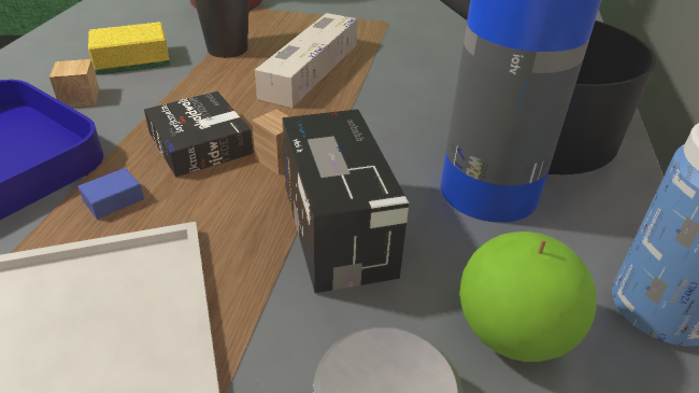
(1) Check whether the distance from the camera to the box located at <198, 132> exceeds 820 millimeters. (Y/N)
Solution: N.
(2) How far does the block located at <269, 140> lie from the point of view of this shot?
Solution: 506 millimeters from the camera.
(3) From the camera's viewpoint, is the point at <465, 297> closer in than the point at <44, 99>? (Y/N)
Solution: Y.
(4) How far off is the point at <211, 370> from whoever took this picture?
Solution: The camera is 344 millimeters from the point at <211, 370>.
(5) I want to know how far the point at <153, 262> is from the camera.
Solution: 425 millimeters or so.
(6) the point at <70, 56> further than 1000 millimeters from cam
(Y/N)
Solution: N.
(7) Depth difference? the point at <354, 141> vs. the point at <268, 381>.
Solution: Estimated 78 millimeters.
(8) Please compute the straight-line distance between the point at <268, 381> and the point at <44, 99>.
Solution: Approximately 404 millimeters.
